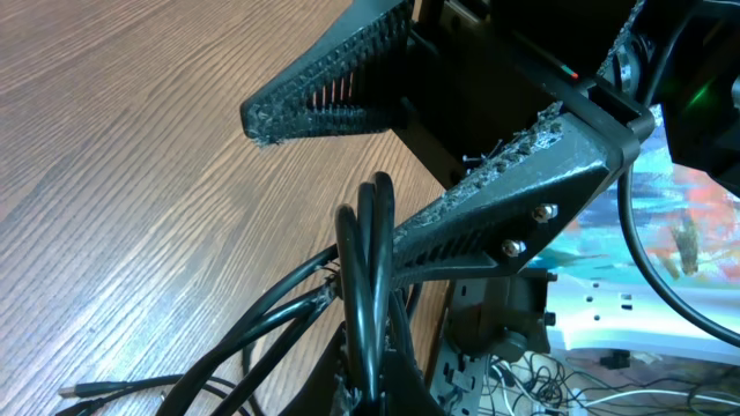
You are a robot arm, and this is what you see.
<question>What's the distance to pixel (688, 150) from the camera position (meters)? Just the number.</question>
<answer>0.17</answer>
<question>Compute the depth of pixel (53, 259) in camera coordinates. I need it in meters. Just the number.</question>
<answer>0.36</answer>
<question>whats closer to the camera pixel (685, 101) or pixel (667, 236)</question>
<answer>pixel (685, 101)</answer>
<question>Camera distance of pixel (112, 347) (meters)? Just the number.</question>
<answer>0.35</answer>
